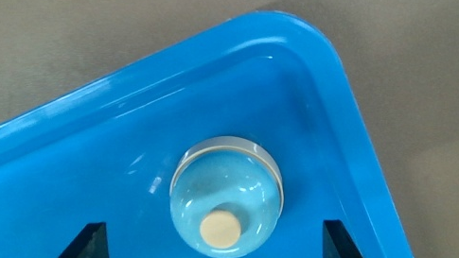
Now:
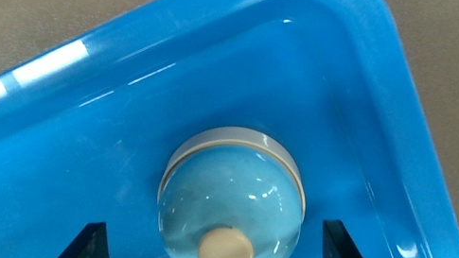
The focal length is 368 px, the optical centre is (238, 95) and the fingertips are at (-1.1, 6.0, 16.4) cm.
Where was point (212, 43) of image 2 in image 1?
[210, 73]
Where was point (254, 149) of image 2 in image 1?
[243, 153]
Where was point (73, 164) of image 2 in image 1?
[101, 167]
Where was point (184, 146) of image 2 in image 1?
[190, 151]
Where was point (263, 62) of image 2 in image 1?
[250, 87]
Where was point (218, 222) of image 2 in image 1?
[215, 207]
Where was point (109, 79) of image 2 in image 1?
[130, 103]
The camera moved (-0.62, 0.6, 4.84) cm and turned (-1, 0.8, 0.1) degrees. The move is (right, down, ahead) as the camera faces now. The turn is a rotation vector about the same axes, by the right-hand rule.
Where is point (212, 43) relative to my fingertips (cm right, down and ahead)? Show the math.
Match in image 1: (210, 73)
Lens distortion: small
Without the rotation = (210, 73) rotated by (1, -0.8, -0.1) degrees = (205, 67)
Parallax in y = 67 - 43 = 24 px
Pixels from centre = 67 - 95 = -28 px
Depth = (focal length × move down - pixels from centre × move ahead) / parallax = (368 × 0.6 - (-28) × 4.84) / 24 = (220.8 - (-135.52)) / 24 = 356.32 / 24 = 14.8 cm
Right of the camera = (x - centre x) × depth / focal length = (212 - 238) × 14.8 / 368 = -1.0 cm
Down from the camera = (y - centre y) × depth / focal length = (43 - 95) × 14.8 / 368 = -2.1 cm
Offset = (right, down, depth) - fingertips = (-1.0, -2.1, 14.8) - (-1.1, 6.0, 16.4) = (0.1, -8.1, -1.6) cm
Would closing now pinch that exact spot? no
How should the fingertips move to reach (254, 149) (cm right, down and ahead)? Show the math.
Match in image 1: (243, 153)
Lens distortion: small
Without the rotation = (243, 153) rotated by (1, -0.8, -0.1) degrees = (238, 146)
Parallax in x = 238 - 254 = -16 px
Pixels from centre = 238 - 238 = 0 px
Depth = (focal length × move right - pixels from centre × move ahead) / parallax = (368 × (-0.62) - 0 × 4.84) / (-16) = (-228.16 - 0) / (-16) = -228.16 / (-16) = 14.3 cm
Right of the camera = (x - centre x) × depth / focal length = (254 - 238) × 14.3 / 368 = 0.6 cm
Down from the camera = (y - centre y) × depth / focal length = (149 - 95) × 14.3 / 368 = 2.1 cm
Offset = (right, down, depth) - fingertips = (0.6, 2.1, 14.3) - (-1.1, 6.0, 16.4) = (1.7, -3.9, -2.1) cm
Would closing now pinch that exact spot? no
